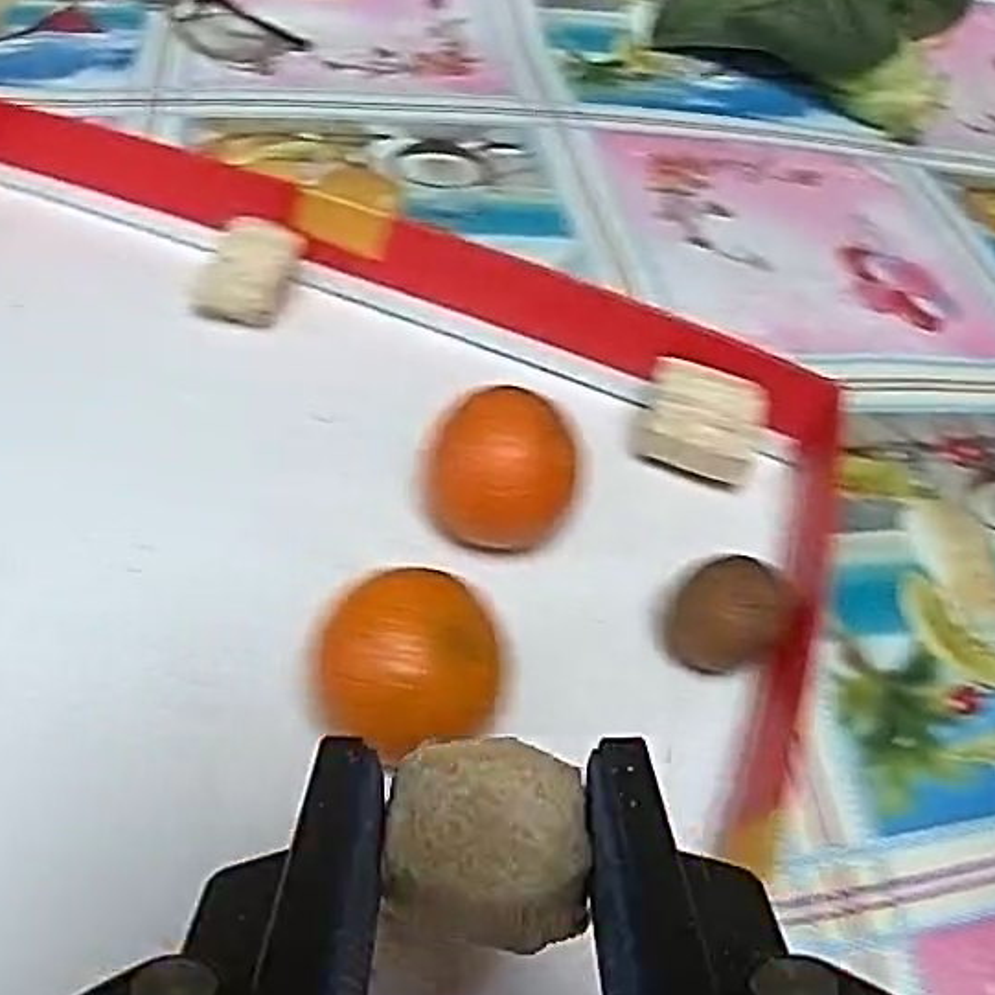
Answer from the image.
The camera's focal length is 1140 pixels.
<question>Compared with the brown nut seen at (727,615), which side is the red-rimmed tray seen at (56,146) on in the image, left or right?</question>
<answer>left</answer>
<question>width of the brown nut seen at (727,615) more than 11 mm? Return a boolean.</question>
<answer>true</answer>
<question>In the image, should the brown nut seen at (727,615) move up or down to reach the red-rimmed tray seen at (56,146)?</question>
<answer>up</answer>
